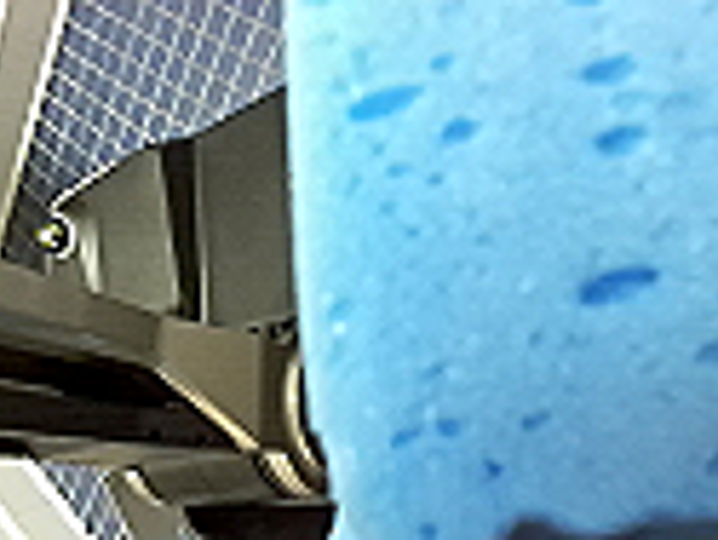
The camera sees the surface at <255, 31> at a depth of 0.79 metres.
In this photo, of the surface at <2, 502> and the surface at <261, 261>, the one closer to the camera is the surface at <261, 261>.
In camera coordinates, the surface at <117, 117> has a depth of 0.96 metres.
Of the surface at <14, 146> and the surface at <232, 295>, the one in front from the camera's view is the surface at <232, 295>.
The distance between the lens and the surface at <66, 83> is 1.03 metres.
